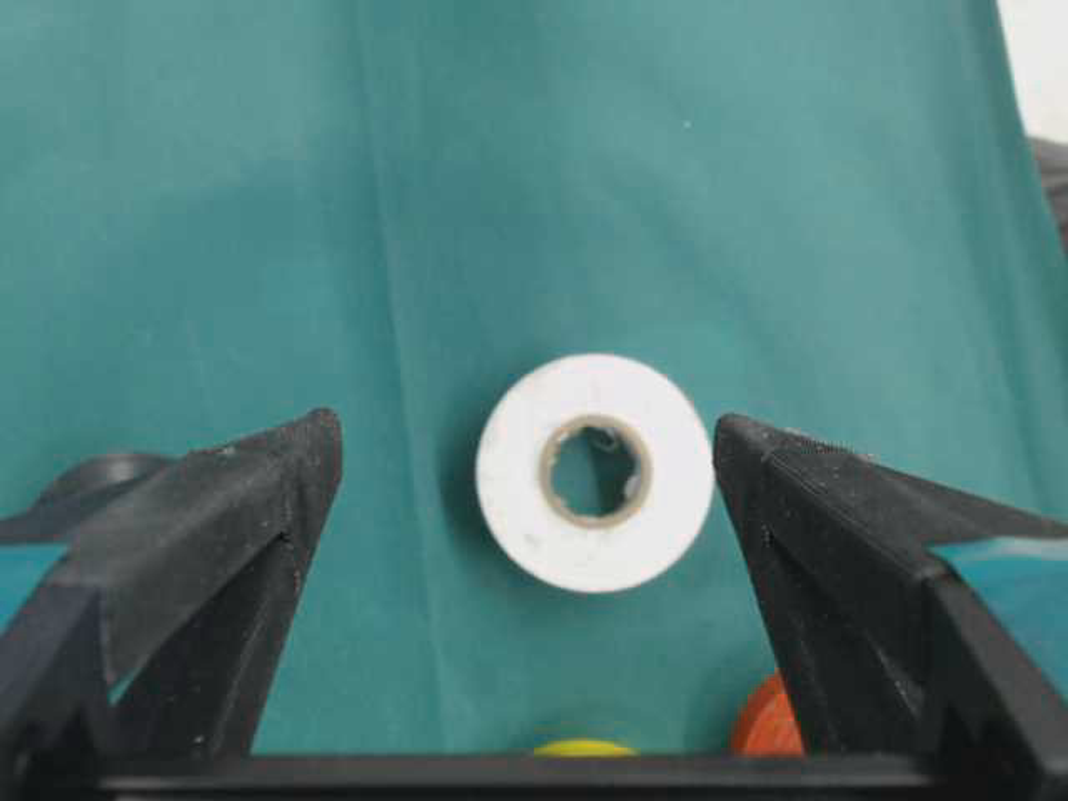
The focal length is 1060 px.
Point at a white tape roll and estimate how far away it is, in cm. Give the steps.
Position in the image: (576, 551)
Edges: (542, 368), (648, 580)
Apparent size = sqrt((648 - 542)^2 + (580 - 368)^2) = 237 px
Real size: about 7.7 cm
Depth = focal length * real size / apparent size = 1060 * 7.7 / 237 = 34.4 cm
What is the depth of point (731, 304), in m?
0.373
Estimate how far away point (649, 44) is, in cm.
38.1
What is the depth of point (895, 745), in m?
0.116
